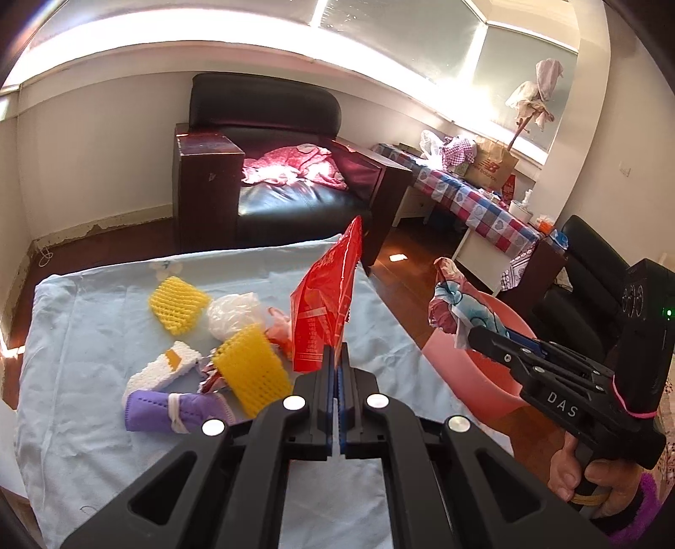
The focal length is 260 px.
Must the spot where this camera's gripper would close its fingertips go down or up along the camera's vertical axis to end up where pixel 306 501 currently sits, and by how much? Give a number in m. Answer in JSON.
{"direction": "down", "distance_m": 0.145}

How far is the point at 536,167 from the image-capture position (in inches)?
54.67

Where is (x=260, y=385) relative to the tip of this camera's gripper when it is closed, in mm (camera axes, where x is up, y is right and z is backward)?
(-52, -65, -82)

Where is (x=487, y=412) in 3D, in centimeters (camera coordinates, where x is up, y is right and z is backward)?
(-17.0, 20.9, -28.1)

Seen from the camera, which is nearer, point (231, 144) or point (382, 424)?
point (382, 424)

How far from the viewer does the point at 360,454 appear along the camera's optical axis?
67 millimetres

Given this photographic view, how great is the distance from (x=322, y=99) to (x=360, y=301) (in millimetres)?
1254

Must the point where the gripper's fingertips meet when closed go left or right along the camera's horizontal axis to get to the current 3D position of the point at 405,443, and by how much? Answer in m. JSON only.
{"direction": "right", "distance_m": 0.019}

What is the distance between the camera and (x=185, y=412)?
165 millimetres

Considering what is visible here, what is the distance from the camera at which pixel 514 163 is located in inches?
53.57

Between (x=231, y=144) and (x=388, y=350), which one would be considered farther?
(x=231, y=144)

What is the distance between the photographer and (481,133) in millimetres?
1657

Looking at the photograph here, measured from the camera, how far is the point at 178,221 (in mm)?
629

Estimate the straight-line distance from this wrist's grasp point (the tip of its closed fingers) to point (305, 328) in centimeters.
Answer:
2.6

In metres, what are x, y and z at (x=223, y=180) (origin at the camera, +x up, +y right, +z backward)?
(0.292, -0.306, -0.623)

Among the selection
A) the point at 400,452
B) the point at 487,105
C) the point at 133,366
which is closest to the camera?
the point at 400,452

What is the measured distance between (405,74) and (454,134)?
0.846m

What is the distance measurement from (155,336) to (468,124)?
2.510m

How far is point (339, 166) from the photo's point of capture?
113.8 centimetres

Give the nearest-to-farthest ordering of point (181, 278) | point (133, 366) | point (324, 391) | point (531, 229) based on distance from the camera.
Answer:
point (324, 391), point (133, 366), point (181, 278), point (531, 229)

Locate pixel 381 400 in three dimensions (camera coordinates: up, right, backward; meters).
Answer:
(-0.037, 0.015, -0.078)

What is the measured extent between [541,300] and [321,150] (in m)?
1.370

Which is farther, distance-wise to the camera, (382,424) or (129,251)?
(129,251)

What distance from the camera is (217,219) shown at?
27.20 inches

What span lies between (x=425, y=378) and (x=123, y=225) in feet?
5.111

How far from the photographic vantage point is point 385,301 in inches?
46.26

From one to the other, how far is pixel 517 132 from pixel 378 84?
110.7 cm
